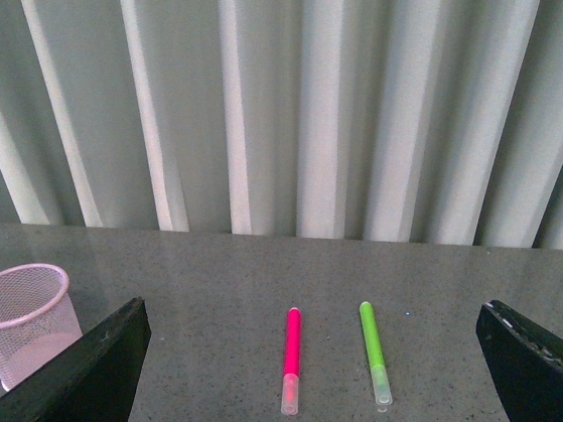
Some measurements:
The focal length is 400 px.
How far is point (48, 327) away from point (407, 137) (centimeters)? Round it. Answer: 48 cm.
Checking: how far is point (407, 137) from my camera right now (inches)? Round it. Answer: 22 in.
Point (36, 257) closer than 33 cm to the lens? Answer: No.
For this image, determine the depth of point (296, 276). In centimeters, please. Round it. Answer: 56 cm.
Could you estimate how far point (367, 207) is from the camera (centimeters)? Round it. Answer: 65 cm.
